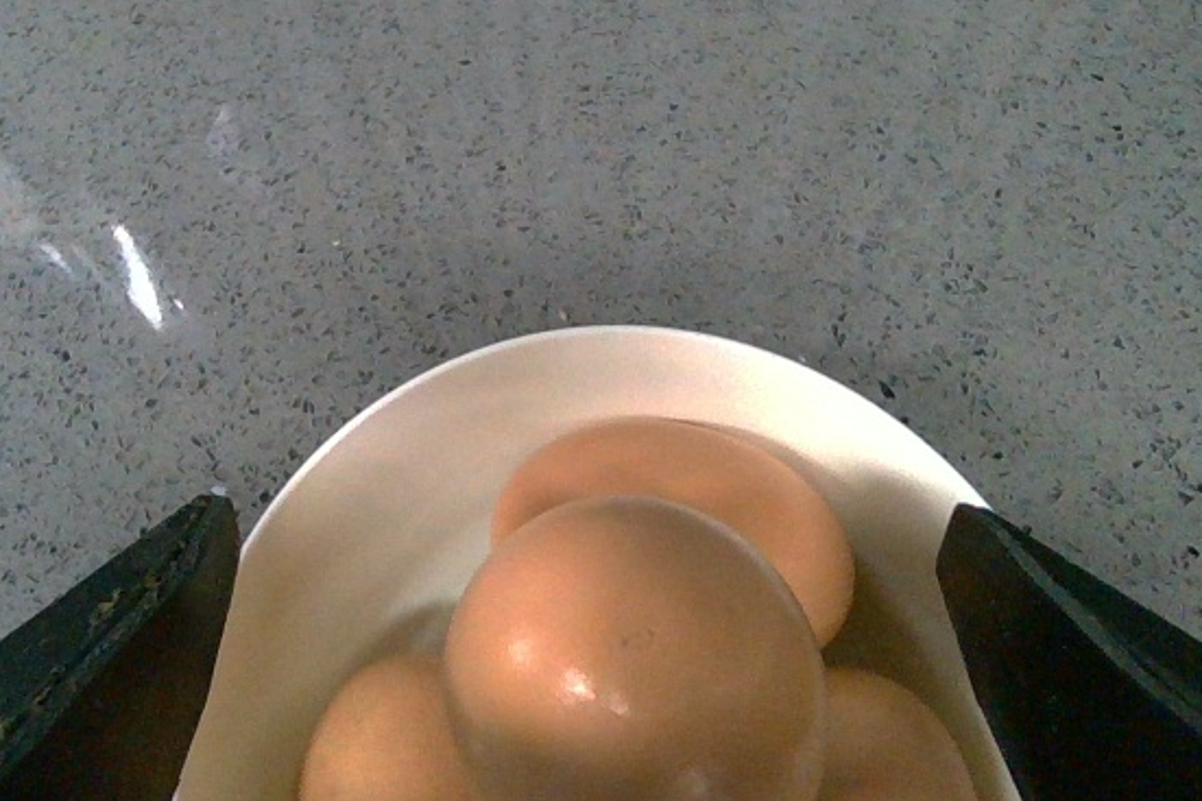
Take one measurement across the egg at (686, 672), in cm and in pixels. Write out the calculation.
True size ≈ 3.9 cm
Opposite edges: (446, 672), (821, 672)
Apparent size = 821 - 446 = 375 px
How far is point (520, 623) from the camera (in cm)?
8.6
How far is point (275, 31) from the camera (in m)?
0.263
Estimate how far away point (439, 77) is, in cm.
24.5
